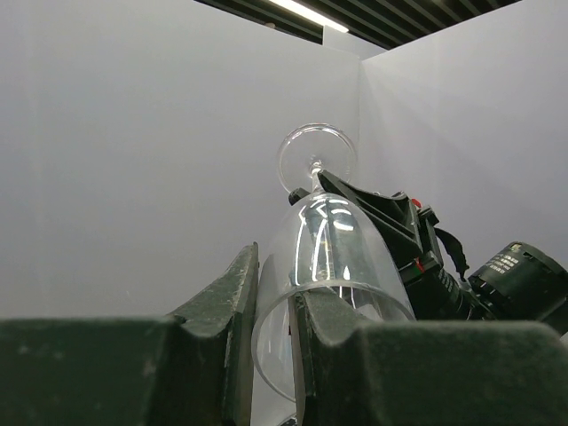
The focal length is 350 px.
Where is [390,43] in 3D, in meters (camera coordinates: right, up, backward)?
(1.185, 1.807, -3.636)

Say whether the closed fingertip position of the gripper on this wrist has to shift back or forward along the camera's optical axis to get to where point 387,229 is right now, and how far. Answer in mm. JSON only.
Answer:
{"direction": "forward", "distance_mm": 69}

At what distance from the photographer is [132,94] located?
2.100 feet

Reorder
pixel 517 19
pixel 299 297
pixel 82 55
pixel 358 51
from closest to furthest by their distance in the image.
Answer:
1. pixel 299 297
2. pixel 82 55
3. pixel 517 19
4. pixel 358 51

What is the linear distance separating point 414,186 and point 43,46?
0.838 m

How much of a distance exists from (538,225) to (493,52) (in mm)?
370

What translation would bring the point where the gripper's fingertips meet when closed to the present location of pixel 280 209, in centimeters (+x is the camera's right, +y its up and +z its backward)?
(1.0, 3.3, -74.1)

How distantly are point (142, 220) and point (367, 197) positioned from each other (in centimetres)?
51.0

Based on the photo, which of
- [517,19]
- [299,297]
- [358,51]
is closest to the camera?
[299,297]

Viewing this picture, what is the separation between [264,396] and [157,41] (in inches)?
32.52

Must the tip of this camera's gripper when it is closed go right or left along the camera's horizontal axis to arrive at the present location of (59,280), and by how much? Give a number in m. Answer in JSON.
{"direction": "left", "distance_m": 0.351}

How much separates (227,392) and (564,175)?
0.802 metres

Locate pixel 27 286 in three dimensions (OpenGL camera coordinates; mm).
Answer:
(-383, -109, -528)

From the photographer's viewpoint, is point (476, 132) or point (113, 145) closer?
point (113, 145)

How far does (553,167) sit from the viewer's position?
2.150 feet

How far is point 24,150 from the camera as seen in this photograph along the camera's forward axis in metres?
0.525

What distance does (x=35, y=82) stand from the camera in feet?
1.762

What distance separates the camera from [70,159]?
0.570 m

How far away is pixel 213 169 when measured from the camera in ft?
2.481

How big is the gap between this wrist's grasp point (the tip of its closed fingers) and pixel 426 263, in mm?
124

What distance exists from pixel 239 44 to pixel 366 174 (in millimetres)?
507

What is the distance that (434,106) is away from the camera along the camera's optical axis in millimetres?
843

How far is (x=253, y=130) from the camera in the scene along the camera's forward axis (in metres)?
0.827

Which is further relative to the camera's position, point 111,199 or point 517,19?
point 517,19

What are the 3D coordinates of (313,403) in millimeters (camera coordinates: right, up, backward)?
(7, -35, -64)

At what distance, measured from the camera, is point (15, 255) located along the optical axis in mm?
517

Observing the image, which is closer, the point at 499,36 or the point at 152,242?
the point at 152,242
